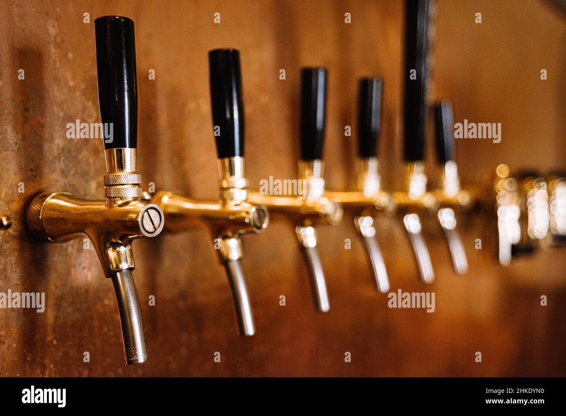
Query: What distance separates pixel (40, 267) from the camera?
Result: Around 24.4 inches
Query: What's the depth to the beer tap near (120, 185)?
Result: Around 22.5 inches
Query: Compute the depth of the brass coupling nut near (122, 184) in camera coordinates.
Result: Around 22.5 inches
